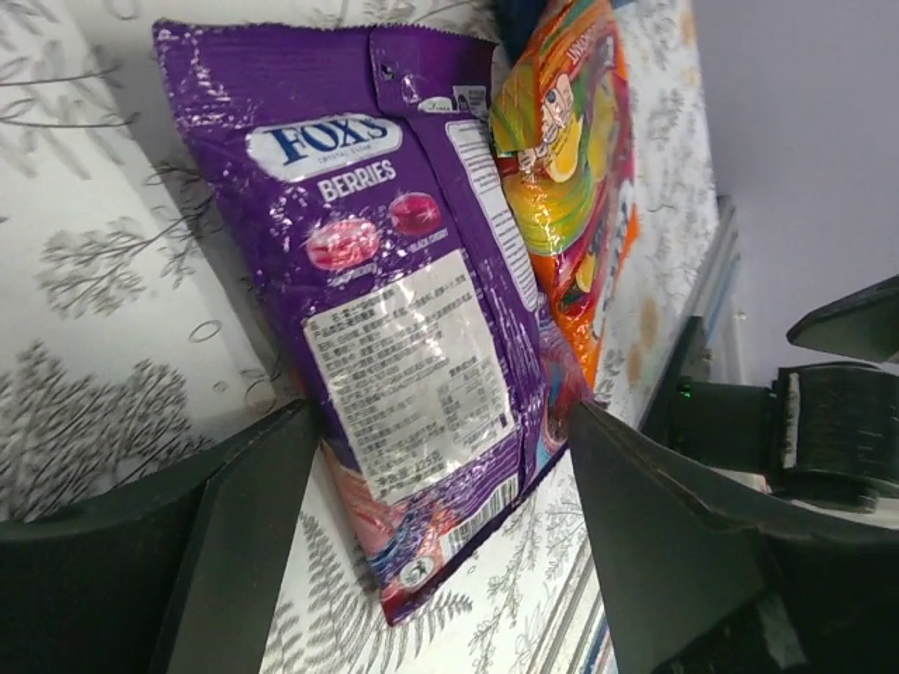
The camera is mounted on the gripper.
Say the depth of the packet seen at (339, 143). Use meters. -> Roughly 0.130 m
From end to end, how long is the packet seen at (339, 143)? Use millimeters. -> Roughly 153 mm
